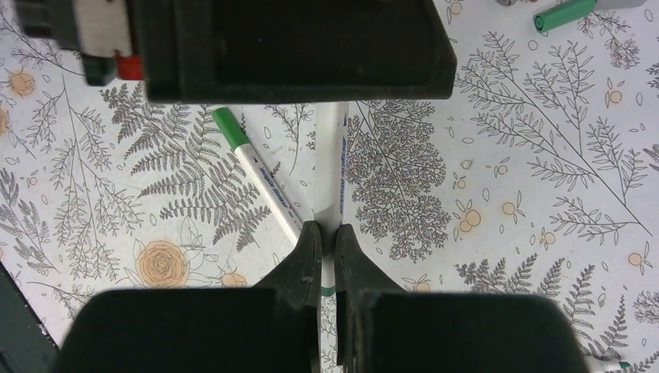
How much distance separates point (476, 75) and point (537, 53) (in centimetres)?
4.0

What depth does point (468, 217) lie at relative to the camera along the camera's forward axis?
228 millimetres

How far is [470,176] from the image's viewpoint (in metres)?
0.226

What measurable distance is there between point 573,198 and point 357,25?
0.700 ft

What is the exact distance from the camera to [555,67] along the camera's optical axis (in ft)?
0.708

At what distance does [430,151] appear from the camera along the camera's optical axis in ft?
0.745

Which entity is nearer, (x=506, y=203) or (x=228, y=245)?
(x=506, y=203)

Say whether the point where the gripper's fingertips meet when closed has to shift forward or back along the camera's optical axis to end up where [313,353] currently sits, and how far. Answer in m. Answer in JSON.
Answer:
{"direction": "back", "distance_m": 0.088}

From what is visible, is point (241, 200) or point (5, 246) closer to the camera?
point (241, 200)

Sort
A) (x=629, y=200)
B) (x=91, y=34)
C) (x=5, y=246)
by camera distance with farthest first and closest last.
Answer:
(x=5, y=246) → (x=629, y=200) → (x=91, y=34)

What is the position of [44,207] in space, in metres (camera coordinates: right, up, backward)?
(-0.224, -0.013, -0.258)

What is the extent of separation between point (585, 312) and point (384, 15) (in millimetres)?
248

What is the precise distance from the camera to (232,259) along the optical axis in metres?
0.246

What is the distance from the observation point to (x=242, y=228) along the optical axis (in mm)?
244

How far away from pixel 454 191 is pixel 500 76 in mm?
81

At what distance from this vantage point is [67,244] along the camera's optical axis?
0.258 metres

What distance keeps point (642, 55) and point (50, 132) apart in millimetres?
415

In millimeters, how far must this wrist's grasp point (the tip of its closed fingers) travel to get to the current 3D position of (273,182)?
97

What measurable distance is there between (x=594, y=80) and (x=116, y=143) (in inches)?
13.13

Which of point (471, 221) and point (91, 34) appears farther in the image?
point (471, 221)

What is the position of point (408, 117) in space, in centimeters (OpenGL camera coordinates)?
(5.1, 4.9, -22.7)

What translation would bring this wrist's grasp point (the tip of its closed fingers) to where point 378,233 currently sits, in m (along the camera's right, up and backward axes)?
(0.032, -0.012, -0.085)

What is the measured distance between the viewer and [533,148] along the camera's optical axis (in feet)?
0.724

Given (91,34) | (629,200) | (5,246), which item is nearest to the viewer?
(91,34)

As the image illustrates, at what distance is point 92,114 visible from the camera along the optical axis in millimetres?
248

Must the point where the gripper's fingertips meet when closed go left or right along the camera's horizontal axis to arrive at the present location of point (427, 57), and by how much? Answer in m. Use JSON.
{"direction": "right", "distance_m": 0.027}

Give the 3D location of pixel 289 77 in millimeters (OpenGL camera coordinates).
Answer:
(-10, 25, -74)
